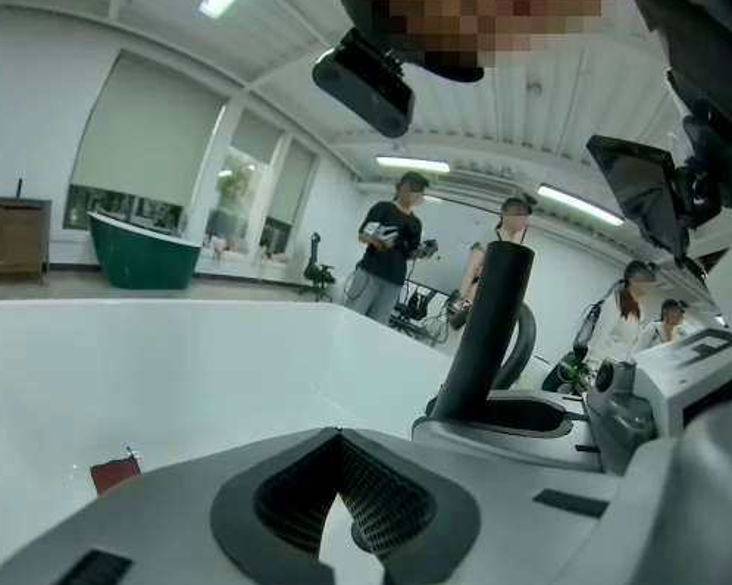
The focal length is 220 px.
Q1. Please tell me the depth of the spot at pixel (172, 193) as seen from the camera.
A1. The z-distance from the camera to the spot at pixel (172, 193) is 207.9cm.

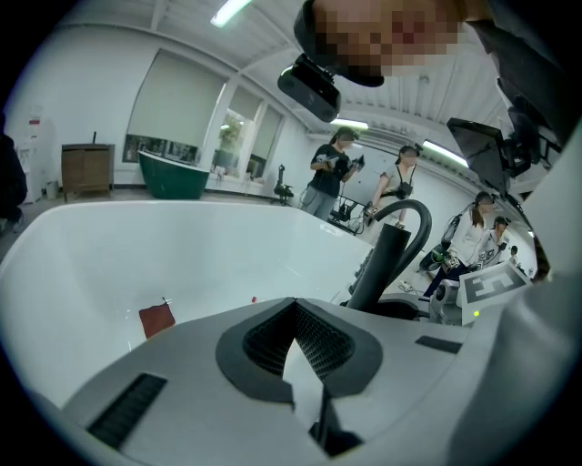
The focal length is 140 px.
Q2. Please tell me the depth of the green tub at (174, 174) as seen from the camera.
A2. The z-distance from the camera to the green tub at (174, 174) is 152.8cm.

